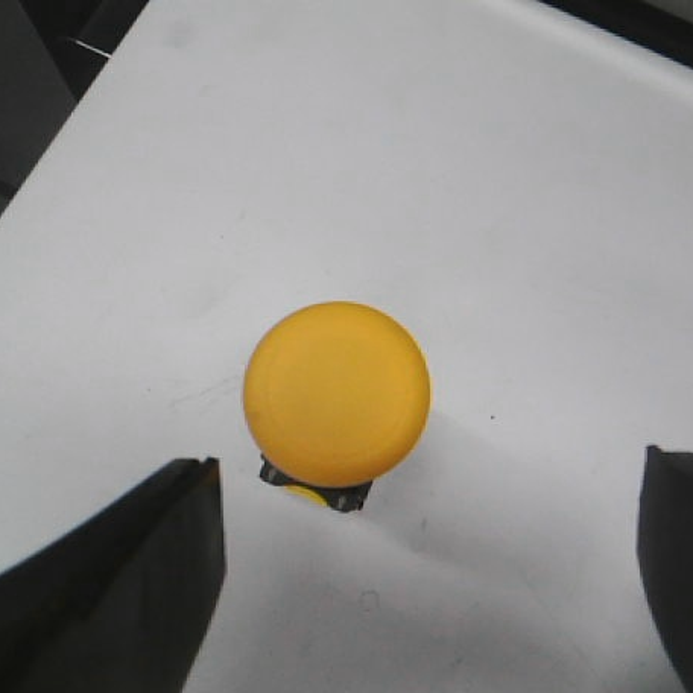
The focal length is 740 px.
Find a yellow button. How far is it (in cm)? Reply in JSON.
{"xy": [336, 394], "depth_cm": 15.2}
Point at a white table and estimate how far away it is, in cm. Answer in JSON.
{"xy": [581, 228], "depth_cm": 25.5}
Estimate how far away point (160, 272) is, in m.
0.233
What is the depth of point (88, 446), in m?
0.216
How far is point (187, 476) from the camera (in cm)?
10.4
